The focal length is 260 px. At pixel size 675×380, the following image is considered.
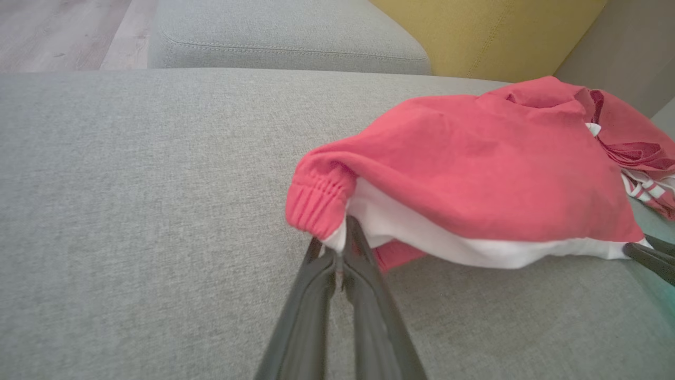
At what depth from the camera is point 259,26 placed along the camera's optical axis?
0.425m

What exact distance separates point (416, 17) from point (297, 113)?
2.032 ft

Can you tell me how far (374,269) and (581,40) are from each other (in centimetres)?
87.1

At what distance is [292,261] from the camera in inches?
5.21

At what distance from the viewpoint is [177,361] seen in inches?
3.85

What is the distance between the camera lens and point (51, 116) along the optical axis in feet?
0.565

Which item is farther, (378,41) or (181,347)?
(378,41)

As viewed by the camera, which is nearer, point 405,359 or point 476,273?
point 405,359

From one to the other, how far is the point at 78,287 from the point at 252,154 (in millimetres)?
112

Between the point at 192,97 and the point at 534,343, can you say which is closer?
the point at 534,343

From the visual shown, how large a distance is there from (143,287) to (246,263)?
4.5 centimetres

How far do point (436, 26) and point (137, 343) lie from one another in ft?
2.453

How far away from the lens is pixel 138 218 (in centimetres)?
13.1

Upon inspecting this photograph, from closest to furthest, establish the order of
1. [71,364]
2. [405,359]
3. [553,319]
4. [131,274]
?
1. [405,359]
2. [71,364]
3. [131,274]
4. [553,319]

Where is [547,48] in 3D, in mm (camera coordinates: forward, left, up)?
(546, -465, 340)

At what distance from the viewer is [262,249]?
13.3cm

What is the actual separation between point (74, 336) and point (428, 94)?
1.148ft

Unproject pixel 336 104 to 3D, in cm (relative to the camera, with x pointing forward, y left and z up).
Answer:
(24.4, 0.1, 9.2)

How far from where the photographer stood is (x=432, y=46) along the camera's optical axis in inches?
24.01

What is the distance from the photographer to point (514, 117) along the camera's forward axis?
21.7cm

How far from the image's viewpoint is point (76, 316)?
9.9 cm

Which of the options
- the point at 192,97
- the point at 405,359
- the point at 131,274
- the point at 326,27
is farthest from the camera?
the point at 326,27

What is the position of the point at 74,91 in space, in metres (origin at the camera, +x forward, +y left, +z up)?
(0.197, 0.214, 0.090)
